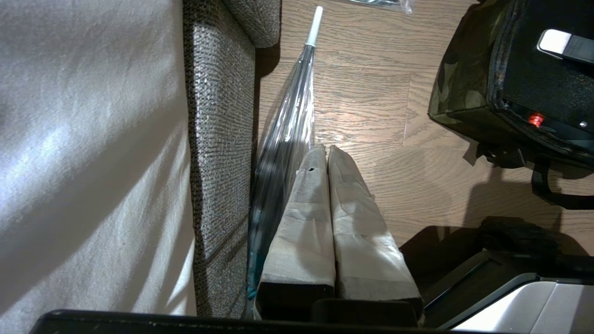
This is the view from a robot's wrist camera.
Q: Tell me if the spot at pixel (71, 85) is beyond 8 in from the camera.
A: no
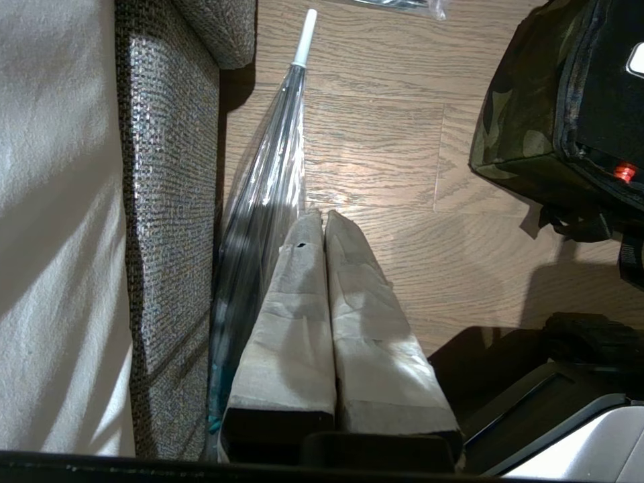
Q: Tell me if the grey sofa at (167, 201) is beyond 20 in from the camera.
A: no
